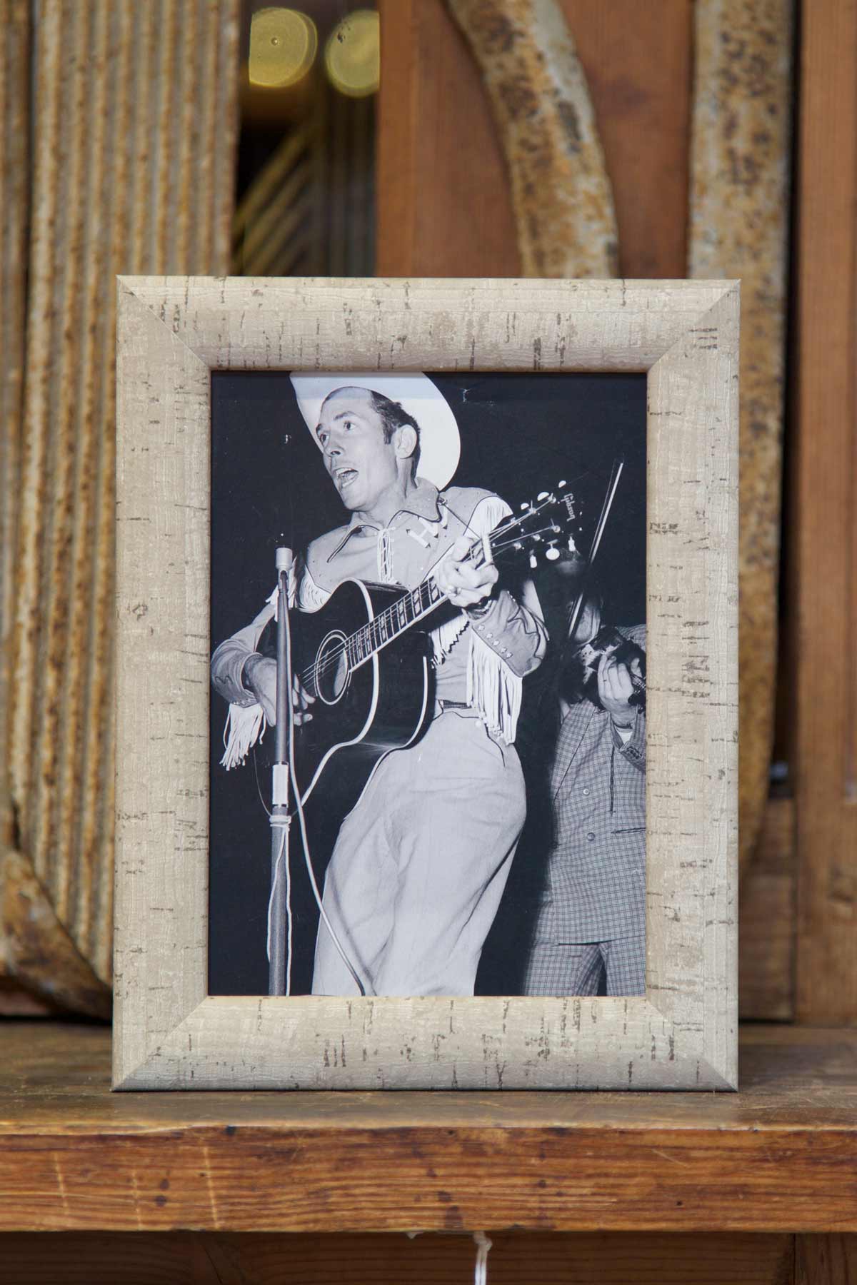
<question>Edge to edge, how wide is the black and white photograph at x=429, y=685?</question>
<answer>Just about 0.12 m.</answer>
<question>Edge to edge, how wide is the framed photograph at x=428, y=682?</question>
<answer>Just about 0.17 m.</answer>
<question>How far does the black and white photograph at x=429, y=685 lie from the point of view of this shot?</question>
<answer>About 0.49 m from the camera.</answer>
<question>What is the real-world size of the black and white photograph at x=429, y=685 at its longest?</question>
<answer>Around 0.18 m, longest side.</answer>
